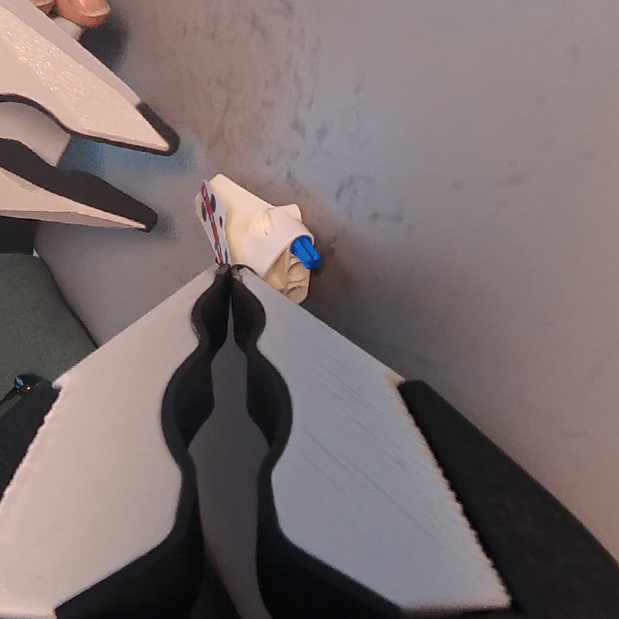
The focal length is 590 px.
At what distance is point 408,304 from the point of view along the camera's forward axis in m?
0.137

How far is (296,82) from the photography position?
146 mm

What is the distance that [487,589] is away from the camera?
68 millimetres

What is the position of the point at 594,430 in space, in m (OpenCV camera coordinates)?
(0.049, 0.021, 0.111)

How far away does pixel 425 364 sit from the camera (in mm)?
137

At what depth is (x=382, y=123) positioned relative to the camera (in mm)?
130

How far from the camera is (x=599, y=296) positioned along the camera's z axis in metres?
0.105

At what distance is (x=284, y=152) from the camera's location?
0.512ft

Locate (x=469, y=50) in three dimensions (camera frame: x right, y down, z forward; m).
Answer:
(0.027, -0.046, 0.111)

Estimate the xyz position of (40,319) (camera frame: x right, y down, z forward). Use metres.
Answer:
(-0.162, 0.006, 0.331)

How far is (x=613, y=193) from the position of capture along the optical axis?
0.100 m

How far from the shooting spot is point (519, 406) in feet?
0.398
